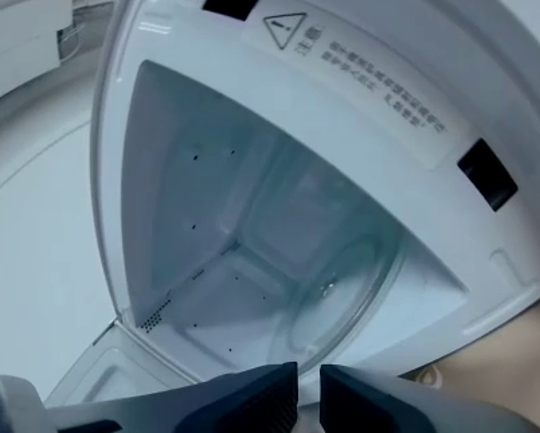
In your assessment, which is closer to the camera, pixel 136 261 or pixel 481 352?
pixel 481 352

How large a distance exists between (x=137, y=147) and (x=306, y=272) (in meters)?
0.356

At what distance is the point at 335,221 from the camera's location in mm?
337

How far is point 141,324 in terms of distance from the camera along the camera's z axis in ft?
0.737

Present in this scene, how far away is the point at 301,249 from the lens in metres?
0.391

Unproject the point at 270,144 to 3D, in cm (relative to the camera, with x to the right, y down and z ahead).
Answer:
(-0.1, -10.5, 30.1)

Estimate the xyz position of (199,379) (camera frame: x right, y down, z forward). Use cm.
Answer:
(-9.8, 19.6, 20.2)

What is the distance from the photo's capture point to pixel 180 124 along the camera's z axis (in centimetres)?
13.8

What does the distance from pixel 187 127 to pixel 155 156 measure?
0.106ft

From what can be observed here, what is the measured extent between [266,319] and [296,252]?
143 millimetres

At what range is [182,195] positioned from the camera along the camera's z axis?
0.698ft

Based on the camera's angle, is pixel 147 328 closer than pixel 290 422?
No

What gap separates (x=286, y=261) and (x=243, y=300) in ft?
0.398

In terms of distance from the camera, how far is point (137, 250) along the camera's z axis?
0.541 ft

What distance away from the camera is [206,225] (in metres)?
0.309

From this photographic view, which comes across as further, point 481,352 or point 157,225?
point 157,225

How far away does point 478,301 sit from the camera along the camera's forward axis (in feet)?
0.173

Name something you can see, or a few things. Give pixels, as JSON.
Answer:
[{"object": "turntable plate", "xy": [341, 285]}, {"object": "open microwave", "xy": [523, 94]}, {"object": "warning label", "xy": [355, 51]}]
